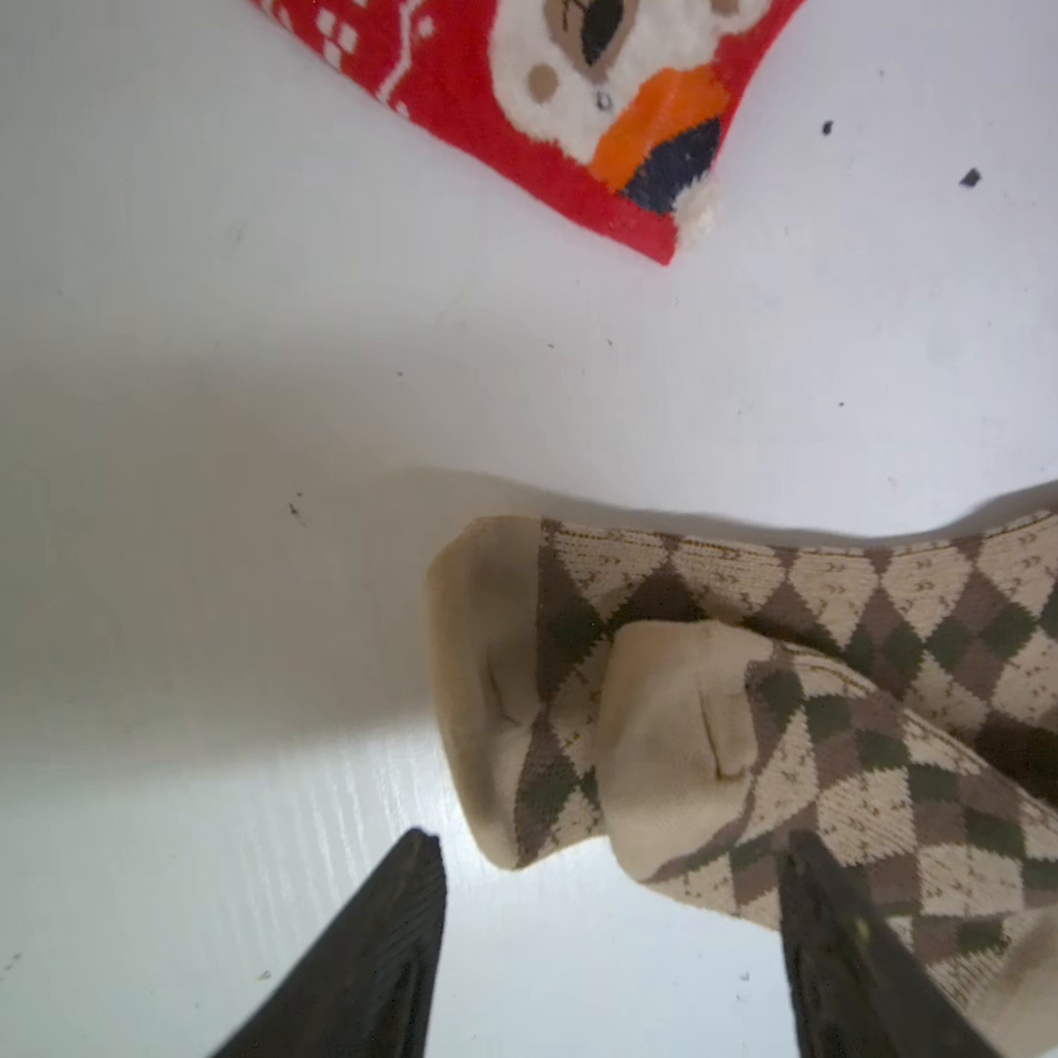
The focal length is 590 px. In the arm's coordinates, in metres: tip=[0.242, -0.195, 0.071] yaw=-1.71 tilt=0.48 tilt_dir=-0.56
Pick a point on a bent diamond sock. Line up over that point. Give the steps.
Bent diamond sock: at (588, 93)
Spot straight below the gripper: (567, 733)
Error right in the image ≈ 0.004 m
Error up in the image ≈ 0.137 m
Image right, in the arm's axes = (cos(yaw), sin(yaw)) = (cos(-1.71), sin(-1.71)) = (-0.139, -0.990)
Image up, in the arm's axes = (-sin(yaw), cos(yaw)) = (0.990, -0.139)
Move = error right × image right + error up × image up = 0.004 × (-0.139, -0.990) + 0.137 × (0.990, -0.139) = (0.135, -0.023) m
New position = tip + move = (0.242, -0.195) + (0.135, -0.023) = (0.377, -0.218) m
Length of the move = √(0.135² + (-0.023)²) = 0.137 m
Lined up already (within 0.02 m)? 0.137 ≥ 0.02, so no
